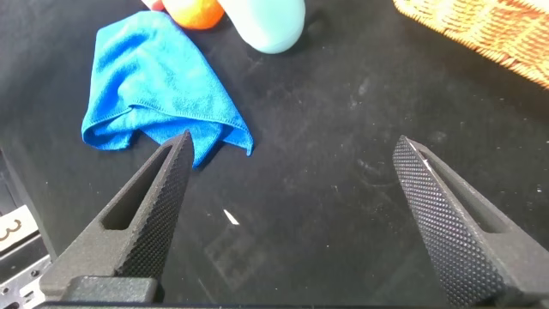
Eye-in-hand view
camera-to-surface at (129, 110) distance (inches): 12.2
distance from the surface at (480, 136) to the surface at (115, 248) (inches): 10.7
the surface at (111, 208) camera distance (inches): 3.3
the surface at (287, 217) camera range (inches): 10.2
the surface at (397, 80) depth (from camera) (inches): 10.3
camera-to-surface at (115, 248) distance (inches): 2.9
the surface at (483, 243) ↔ the surface at (287, 217) distance (inches): 7.6
depth to the surface at (483, 243) (inches): 2.9
